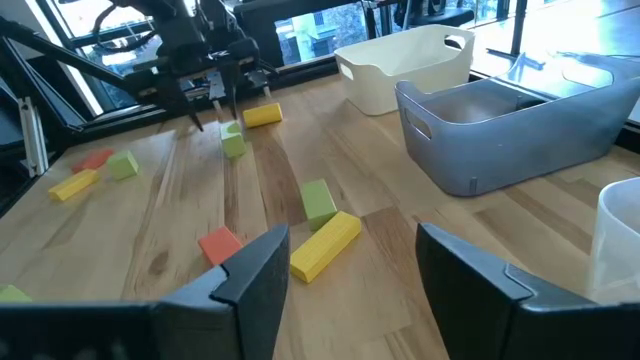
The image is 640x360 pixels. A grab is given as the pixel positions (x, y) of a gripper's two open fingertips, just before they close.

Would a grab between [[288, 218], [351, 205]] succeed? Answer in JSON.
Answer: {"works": true}

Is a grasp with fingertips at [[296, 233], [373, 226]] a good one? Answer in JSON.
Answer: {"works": true}

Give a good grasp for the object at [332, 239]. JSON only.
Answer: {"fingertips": [[297, 224], [370, 224]]}

